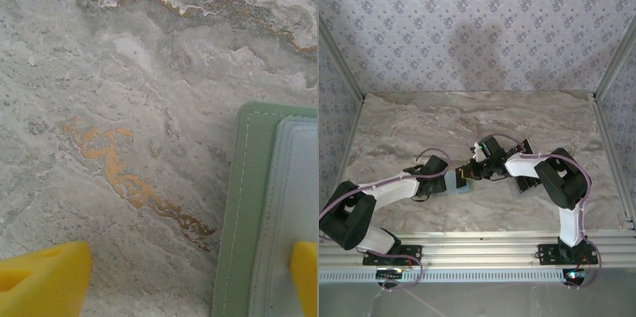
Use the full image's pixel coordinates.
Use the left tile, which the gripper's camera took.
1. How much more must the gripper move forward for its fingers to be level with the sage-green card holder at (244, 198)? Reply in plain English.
The axial distance from the jaws to the sage-green card holder at (244, 198) is 0.6 centimeters.
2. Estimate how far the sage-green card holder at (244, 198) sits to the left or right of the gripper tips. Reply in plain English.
Lining my fingers up with the sage-green card holder at (244, 198) takes a sideways move of 1.8 centimeters to the right.
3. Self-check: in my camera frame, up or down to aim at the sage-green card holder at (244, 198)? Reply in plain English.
To face the sage-green card holder at (244, 198) head-on, the arm should shift in its camera frame up.
